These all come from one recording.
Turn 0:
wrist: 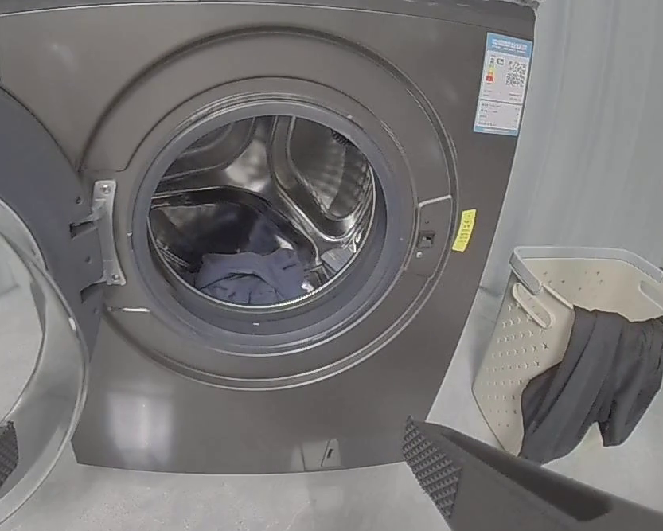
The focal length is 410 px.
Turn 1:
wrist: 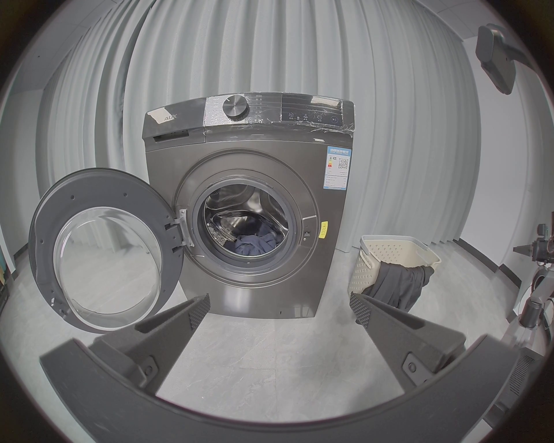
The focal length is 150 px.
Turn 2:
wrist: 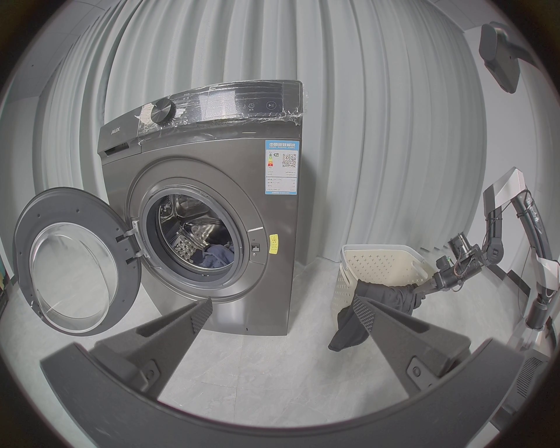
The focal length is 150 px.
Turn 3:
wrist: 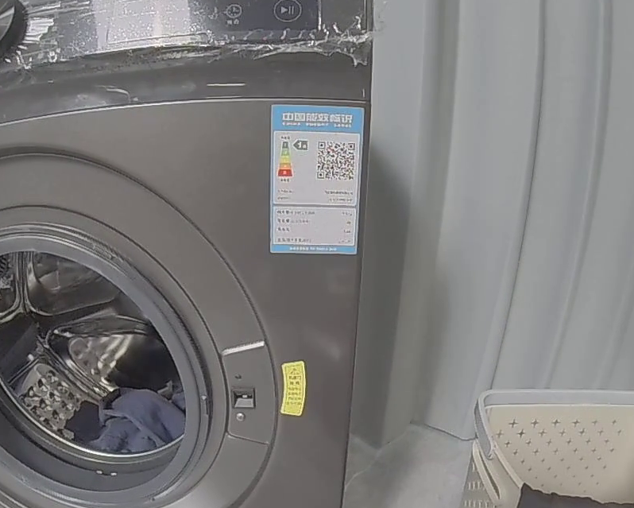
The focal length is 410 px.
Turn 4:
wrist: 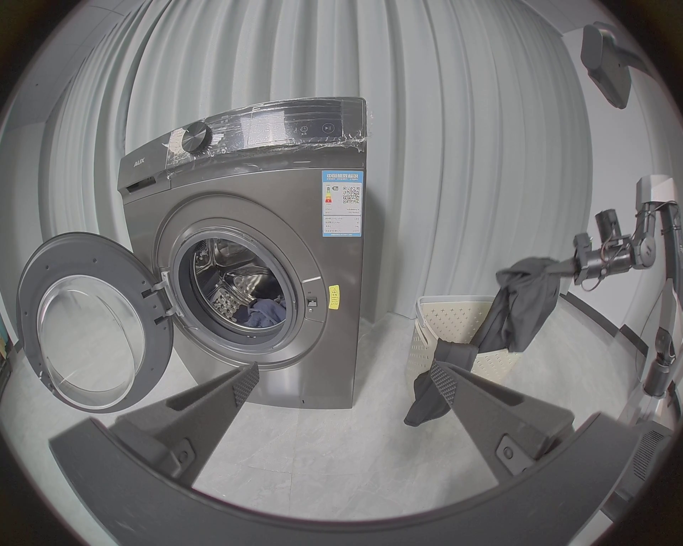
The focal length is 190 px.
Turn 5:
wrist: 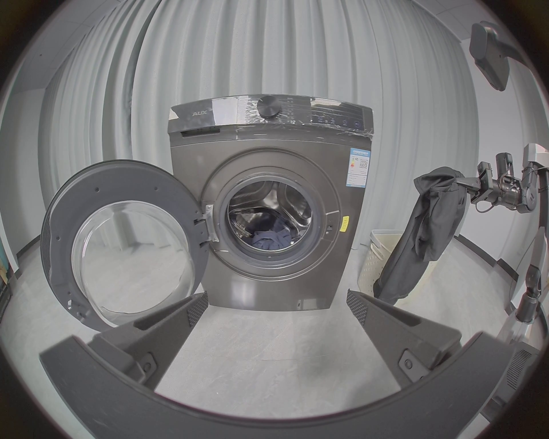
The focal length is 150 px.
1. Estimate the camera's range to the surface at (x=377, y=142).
~798mm
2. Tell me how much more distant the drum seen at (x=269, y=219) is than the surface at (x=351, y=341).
~355mm
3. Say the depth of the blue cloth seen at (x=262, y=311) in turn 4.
~549mm
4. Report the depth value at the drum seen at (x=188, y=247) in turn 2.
~674mm
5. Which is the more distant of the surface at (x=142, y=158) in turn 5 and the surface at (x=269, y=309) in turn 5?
the surface at (x=142, y=158) in turn 5
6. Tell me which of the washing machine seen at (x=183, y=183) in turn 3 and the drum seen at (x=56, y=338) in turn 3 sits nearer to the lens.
the washing machine
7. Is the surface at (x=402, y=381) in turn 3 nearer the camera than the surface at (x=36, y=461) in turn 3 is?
no
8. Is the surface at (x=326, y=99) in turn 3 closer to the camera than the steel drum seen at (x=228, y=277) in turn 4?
yes
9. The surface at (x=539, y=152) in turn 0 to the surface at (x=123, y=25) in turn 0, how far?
~1173mm
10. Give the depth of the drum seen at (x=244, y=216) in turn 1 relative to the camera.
~786mm
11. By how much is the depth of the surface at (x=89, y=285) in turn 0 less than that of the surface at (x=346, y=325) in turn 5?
171mm
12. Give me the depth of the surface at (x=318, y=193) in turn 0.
~793mm
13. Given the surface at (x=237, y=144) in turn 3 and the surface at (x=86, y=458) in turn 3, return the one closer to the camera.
the surface at (x=237, y=144) in turn 3
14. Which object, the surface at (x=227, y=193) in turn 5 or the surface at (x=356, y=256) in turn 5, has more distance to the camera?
the surface at (x=356, y=256) in turn 5
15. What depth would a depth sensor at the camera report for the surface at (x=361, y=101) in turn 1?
~718mm
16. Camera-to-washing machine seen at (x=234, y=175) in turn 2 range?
~302mm
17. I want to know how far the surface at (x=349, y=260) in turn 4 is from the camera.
~336mm
